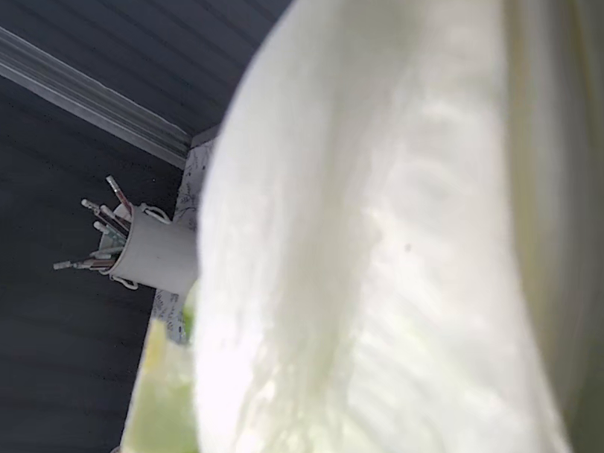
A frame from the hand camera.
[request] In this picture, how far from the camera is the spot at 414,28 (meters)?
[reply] Looks like 0.060 meters.
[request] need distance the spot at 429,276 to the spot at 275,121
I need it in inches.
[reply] It comes to 1.0 inches.
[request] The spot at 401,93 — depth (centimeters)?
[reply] 5.9 centimeters from the camera.
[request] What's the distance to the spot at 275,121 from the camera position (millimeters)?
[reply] I'd say 65 millimeters.
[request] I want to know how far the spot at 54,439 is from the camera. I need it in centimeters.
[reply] Estimated at 79.2 centimeters.
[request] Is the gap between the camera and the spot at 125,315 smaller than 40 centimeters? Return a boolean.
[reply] False
